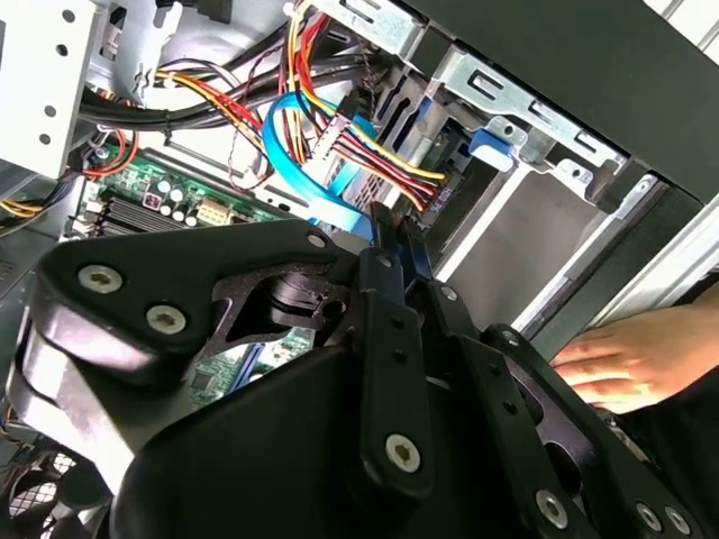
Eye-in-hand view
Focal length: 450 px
Give the depth of point (702, 20) relative to the camera. (in cm) A rough figure will do. Just the number.
Answer: 30
What's the camera's distance to point (699, 117) (cm)? A rough figure will do. Just the number.
Answer: 15
As seen in the photo, which lies farther from the camera: point (351, 284) or point (571, 172)?
Answer: point (571, 172)
what depth is point (96, 307) at
(in cm) A rough figure will do. Just the number.
Answer: 7
